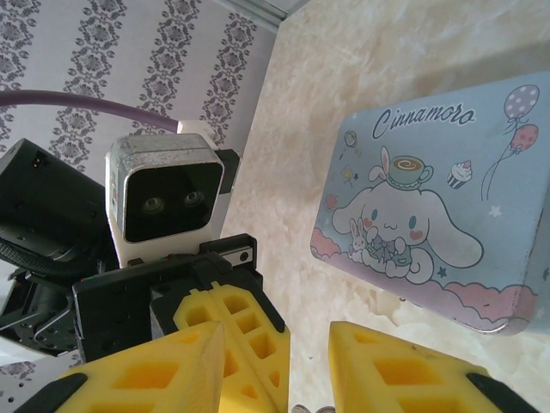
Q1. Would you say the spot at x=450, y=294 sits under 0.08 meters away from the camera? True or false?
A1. False

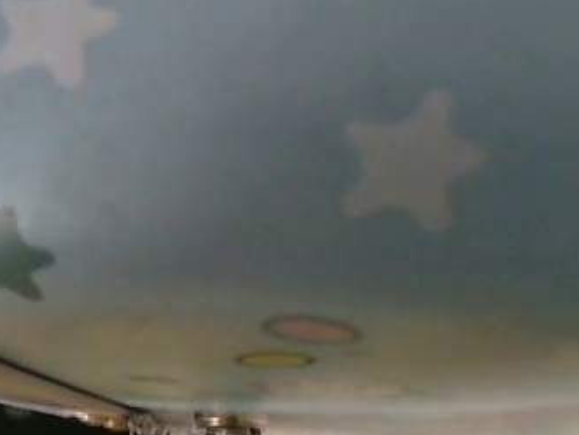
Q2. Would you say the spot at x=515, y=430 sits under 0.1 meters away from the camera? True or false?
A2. False

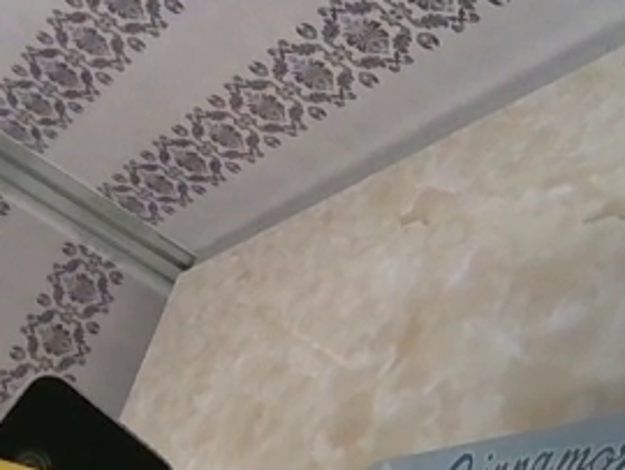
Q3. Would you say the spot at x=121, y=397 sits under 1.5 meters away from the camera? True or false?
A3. True

